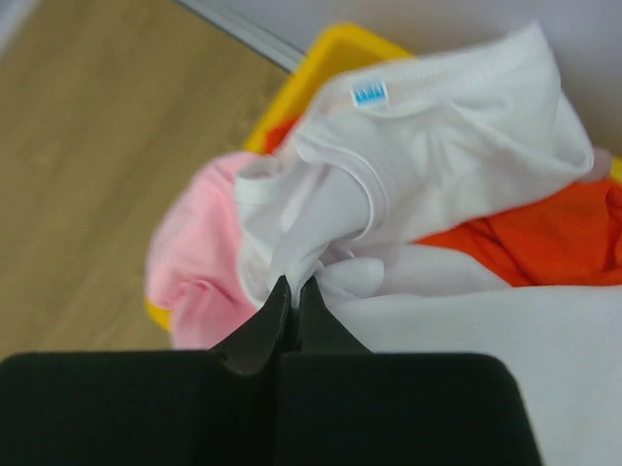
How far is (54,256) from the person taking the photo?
33.4cm

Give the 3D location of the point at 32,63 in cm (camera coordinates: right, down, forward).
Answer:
(-27.0, -16.5, 36.2)

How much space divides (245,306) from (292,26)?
0.225 m

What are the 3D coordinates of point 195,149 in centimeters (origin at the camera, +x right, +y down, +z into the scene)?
(-9.9, -7.2, 32.1)

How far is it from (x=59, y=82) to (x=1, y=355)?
0.254 metres

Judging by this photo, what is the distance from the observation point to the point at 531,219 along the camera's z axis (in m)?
0.215

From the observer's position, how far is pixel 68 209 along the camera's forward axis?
1.106 ft

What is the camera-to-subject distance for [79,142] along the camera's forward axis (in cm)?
34.3

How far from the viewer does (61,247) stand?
1.095 ft

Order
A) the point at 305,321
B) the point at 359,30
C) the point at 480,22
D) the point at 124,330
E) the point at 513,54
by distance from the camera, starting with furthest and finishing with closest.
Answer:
the point at 124,330 → the point at 359,30 → the point at 480,22 → the point at 513,54 → the point at 305,321

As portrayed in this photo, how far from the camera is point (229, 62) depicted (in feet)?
1.066

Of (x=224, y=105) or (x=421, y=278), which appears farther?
(x=224, y=105)

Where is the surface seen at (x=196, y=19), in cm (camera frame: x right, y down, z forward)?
(-10.4, -19.1, 33.6)

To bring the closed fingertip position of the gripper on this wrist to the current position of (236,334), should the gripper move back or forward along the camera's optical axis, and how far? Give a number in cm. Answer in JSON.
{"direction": "back", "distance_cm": 5.8}

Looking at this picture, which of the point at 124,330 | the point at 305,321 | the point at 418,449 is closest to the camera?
the point at 418,449

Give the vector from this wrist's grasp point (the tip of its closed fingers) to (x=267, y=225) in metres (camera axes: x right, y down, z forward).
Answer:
(-0.016, -0.024, 0.031)

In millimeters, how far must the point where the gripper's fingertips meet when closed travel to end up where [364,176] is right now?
56

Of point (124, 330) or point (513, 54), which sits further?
point (124, 330)

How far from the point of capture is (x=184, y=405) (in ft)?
0.105

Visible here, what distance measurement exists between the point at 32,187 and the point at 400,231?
1.115 ft

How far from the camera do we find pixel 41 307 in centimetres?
33.1

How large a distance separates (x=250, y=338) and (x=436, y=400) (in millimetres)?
62

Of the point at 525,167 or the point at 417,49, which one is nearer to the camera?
the point at 525,167

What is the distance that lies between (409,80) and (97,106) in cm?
29.2

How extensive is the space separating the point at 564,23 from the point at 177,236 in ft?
0.771

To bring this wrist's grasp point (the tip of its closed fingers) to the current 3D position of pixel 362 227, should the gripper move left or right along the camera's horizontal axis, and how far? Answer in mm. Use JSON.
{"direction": "right", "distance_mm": 27}

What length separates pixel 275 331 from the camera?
0.301ft
